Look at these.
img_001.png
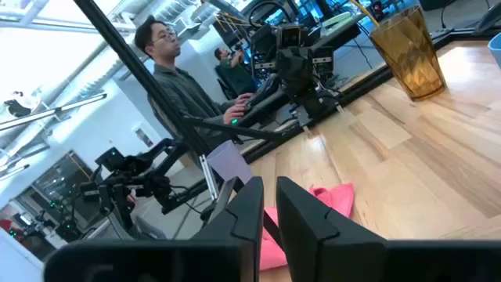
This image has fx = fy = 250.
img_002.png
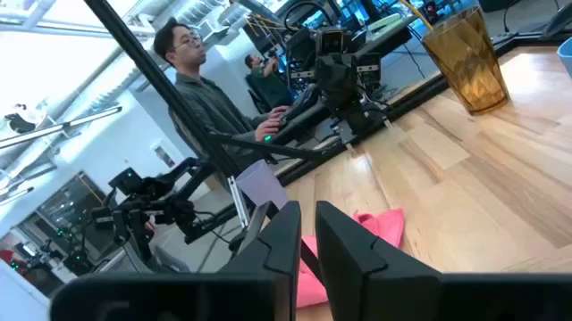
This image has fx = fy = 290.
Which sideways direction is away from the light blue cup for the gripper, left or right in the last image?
left
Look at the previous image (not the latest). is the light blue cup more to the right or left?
right
